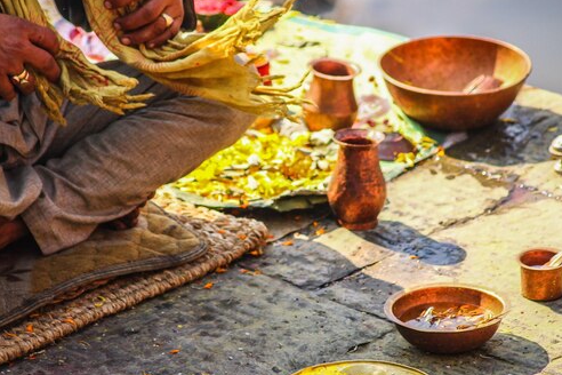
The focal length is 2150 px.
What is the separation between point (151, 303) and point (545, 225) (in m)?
1.80

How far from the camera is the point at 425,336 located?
647cm

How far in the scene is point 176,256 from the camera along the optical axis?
7.76 metres

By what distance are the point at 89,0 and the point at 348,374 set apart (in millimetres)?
1832

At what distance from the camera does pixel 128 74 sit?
782 centimetres

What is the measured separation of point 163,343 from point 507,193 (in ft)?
8.32

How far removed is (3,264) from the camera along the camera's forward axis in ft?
23.9

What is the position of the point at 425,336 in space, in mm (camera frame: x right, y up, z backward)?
(435, -449, -6470)

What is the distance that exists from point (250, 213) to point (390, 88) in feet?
5.18

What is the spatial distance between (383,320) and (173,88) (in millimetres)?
1090

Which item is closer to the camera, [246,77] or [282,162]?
[246,77]

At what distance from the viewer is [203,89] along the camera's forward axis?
286 inches

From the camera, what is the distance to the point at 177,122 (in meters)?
7.72

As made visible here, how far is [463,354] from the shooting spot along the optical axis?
660cm

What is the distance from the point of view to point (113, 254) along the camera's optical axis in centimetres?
758

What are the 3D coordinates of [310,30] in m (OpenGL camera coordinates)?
(0.16, 0.88, -12.03)

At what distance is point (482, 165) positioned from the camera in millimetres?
9514

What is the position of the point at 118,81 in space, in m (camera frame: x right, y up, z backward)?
(-0.53, 0.34, -6.98)

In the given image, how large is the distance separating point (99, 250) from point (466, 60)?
3.60 m

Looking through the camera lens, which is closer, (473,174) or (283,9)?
(283,9)

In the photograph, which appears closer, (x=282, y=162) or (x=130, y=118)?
(x=130, y=118)
